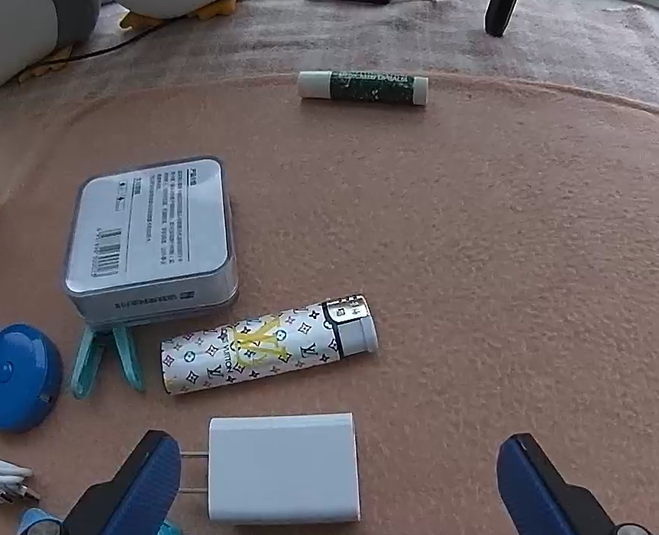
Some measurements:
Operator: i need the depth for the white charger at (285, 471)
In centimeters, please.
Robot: 13.4 cm.
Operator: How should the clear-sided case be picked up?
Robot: Grip it gently by its opposite sides so the plastic doesn't crack or pop open.
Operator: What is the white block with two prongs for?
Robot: Charging electronic devices
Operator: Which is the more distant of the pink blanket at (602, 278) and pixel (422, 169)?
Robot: Pixel (422, 169).
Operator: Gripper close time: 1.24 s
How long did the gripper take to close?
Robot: The gripper took 1.24 s to close.
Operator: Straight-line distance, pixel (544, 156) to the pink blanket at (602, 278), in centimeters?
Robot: 7.3 cm.
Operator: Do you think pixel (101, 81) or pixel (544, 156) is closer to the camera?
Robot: Pixel (544, 156).
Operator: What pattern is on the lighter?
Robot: It has small multicolored monogram and flower-like motifs on a white background.
